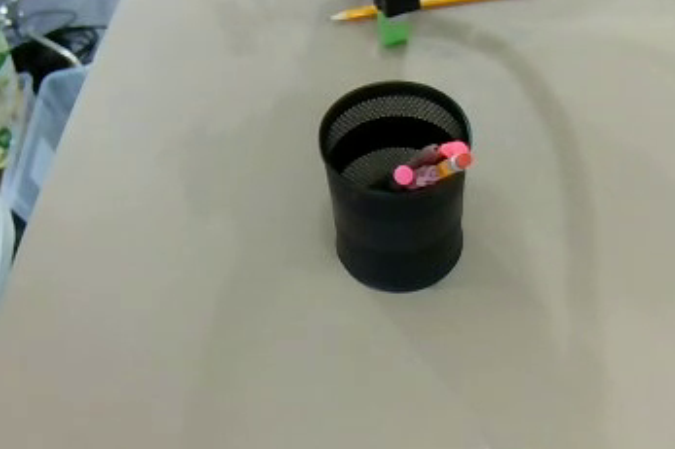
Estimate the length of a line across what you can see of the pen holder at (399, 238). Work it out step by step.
Real span ≈ 12.5 cm
Edge pixels: (394, 82), (394, 290)
Apparent span = 290 - 82 = 208 px
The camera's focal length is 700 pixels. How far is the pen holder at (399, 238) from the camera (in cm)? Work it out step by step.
Depth = focal length × real span / apparent span = 700 × 12.5 / 208 = 42.1 cm
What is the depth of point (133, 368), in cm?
43.8
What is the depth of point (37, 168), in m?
1.72
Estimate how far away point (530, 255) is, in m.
0.43
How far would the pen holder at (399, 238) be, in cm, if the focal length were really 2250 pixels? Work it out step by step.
Depth = focal length × real span / apparent span = 2250 × 12.5 / 208 = 135.2 cm
